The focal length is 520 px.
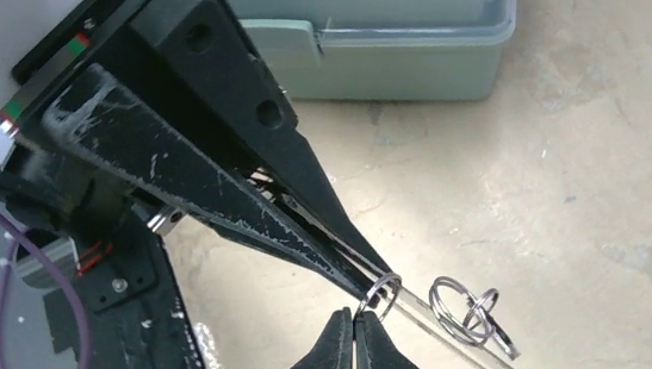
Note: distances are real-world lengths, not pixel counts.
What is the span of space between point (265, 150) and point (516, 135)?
1.325 ft

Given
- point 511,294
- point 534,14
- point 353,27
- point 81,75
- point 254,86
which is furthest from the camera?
point 534,14

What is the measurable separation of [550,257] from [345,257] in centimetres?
32.7

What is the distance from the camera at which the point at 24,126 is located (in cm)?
14.1

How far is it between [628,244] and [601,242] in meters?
0.023

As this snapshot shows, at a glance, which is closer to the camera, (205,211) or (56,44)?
(56,44)

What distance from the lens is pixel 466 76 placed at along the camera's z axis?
48.9cm

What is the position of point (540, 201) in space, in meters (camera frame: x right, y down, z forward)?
(0.202, 0.016, 0.472)

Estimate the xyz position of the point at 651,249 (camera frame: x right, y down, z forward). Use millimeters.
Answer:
(285, 56, 429)

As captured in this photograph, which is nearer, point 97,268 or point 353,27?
point 353,27

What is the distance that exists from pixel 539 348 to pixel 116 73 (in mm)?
394

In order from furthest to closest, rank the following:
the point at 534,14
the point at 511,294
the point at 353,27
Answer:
the point at 534,14 > the point at 353,27 > the point at 511,294

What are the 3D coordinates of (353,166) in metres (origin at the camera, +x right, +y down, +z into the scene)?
(0.029, -0.018, 0.534)

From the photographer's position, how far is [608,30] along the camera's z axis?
1.775 feet

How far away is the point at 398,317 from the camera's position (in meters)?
0.452

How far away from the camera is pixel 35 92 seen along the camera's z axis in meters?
0.142

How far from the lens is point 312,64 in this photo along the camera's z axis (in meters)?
0.497

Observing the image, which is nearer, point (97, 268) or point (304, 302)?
point (304, 302)

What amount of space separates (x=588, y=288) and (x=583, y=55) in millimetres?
254

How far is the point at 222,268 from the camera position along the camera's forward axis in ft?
1.687

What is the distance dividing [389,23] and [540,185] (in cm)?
20.6

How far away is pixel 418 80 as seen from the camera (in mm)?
506

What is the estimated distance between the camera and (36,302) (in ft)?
1.756
